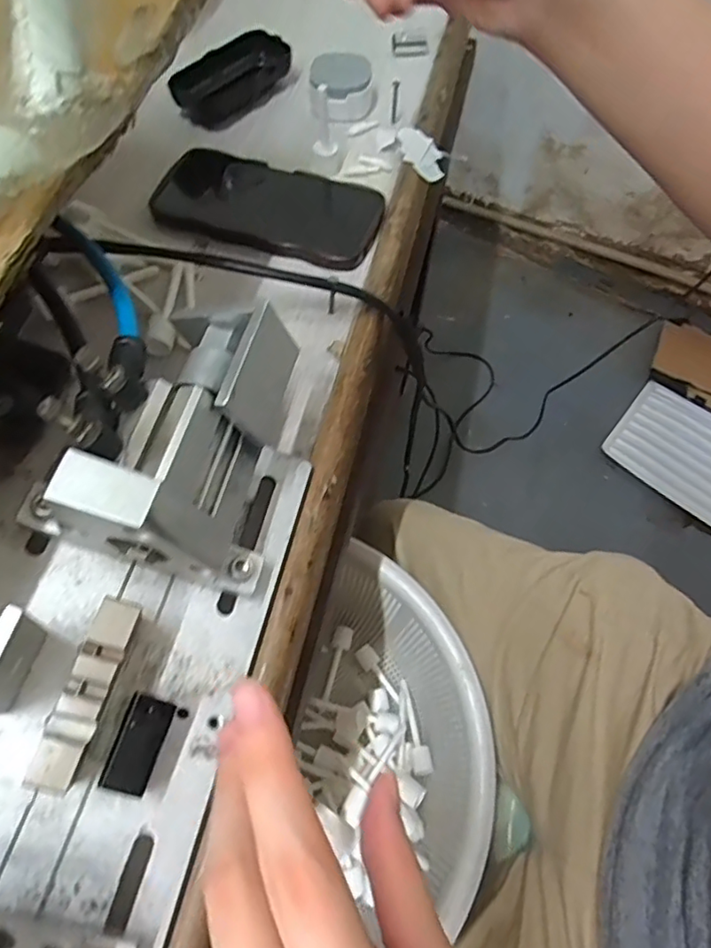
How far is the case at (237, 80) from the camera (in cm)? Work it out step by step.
Opposite edges: (181, 111), (288, 44)
Actual size ≈ 11.1 cm
Size in the image = √((288 - 181)² + (111 - 44)²) = 126 px
Focal length ≈ 560 px
Distance from the camera = focal length · actual size / size in the image = 560 · 11.1 / 126 = 49.3 cm
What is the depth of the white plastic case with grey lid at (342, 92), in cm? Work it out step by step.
Opposite edges: (342, 52), (342, 123)
Actual size ≈ 6.0 cm
Size in the image = 123 - 52 = 71 px
Distance from the camera = focal length · actual size / size in the image = 560 · 6.0 / 71 = 47.3 cm
